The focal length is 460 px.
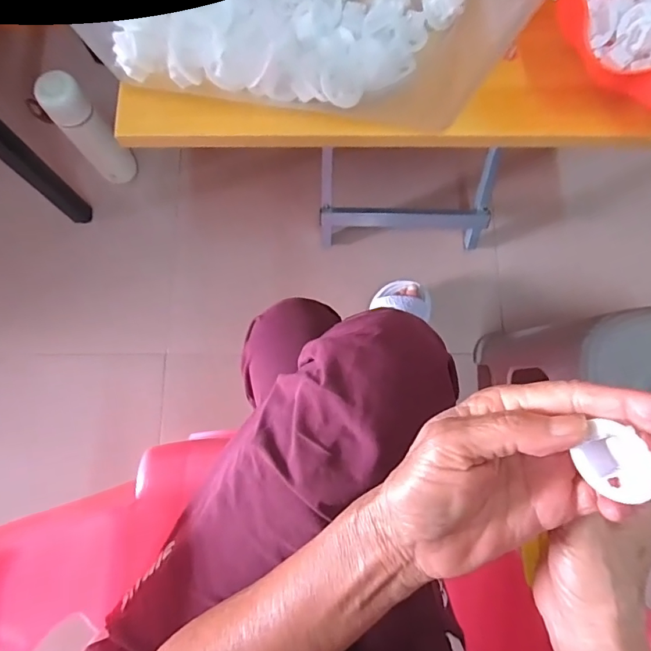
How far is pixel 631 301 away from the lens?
0.887m

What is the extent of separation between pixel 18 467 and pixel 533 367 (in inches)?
48.77

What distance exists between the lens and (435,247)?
927 mm

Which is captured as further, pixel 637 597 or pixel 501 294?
pixel 501 294

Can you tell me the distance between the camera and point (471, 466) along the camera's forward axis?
197mm

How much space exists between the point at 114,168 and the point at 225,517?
2.516 ft

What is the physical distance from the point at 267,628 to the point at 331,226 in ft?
2.204

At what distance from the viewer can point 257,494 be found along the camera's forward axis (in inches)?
12.23

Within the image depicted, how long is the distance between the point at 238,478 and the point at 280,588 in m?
0.097

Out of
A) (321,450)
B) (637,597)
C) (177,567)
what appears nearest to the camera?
(637,597)

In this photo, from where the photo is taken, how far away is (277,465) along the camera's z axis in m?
0.305

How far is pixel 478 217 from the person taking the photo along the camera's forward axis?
796mm

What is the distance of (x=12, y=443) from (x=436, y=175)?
1.213 m

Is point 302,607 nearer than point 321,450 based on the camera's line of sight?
Yes

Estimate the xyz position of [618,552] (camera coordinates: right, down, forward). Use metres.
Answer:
(0.143, 0.111, 0.226)

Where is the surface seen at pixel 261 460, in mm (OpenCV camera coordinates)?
(-43, 92, 315)

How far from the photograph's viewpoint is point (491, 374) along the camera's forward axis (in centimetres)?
76.7

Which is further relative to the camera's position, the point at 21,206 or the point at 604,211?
the point at 21,206

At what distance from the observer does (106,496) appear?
17.73 inches

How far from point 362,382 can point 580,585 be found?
0.152m

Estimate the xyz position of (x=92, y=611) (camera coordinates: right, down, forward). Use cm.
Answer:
(-21.6, 26.5, 42.9)

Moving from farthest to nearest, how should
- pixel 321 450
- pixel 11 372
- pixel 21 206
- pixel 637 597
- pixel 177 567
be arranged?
pixel 21 206, pixel 11 372, pixel 177 567, pixel 321 450, pixel 637 597

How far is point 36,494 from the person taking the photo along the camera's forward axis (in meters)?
1.174
